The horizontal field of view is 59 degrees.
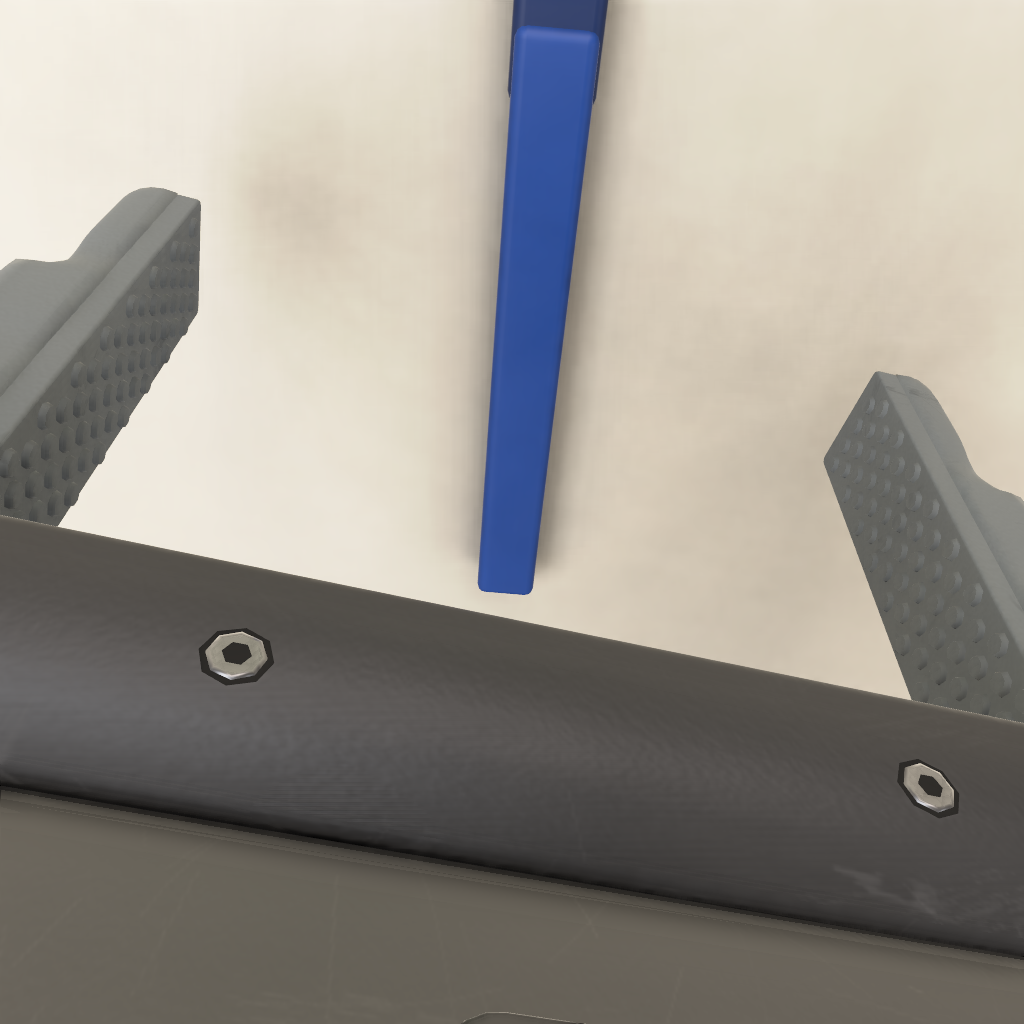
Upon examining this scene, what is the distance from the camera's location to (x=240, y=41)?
145mm

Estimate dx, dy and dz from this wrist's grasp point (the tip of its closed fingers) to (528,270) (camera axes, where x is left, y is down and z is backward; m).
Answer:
(0.002, -0.014, -0.007)

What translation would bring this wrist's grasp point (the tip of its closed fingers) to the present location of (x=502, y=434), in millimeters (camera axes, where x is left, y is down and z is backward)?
(6, 13, -30)

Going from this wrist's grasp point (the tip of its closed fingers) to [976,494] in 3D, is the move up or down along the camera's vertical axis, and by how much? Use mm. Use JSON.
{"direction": "down", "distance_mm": 26}

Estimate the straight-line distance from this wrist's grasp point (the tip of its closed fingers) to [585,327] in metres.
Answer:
0.028

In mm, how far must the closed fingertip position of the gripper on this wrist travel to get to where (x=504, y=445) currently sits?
36

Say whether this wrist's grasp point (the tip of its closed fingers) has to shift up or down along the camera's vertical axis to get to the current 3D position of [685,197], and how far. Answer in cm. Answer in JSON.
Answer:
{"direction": "up", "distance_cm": 2.7}

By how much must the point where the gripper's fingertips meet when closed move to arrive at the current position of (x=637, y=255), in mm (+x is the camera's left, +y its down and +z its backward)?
(-19, -18, -15)

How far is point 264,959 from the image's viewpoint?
0.149 feet

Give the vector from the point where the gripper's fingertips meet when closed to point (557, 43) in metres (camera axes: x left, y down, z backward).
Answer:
(-0.002, -0.041, 0.016)

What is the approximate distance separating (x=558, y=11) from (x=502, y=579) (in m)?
0.116

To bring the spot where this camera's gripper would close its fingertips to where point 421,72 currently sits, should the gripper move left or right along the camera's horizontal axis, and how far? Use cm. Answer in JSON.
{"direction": "left", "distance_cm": 1.9}

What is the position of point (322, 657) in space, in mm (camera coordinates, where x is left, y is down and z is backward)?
(13, 10, -61)

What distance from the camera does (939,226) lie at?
15.9 cm

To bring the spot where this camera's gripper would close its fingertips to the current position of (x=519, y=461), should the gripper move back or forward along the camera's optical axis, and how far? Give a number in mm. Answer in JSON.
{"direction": "forward", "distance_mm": 34}

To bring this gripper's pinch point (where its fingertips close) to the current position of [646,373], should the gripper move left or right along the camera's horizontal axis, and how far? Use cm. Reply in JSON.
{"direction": "right", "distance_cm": 2.3}

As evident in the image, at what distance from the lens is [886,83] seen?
14.5 centimetres

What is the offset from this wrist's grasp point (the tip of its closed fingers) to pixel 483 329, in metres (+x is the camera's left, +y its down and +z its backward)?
(0.010, -0.007, -0.026)
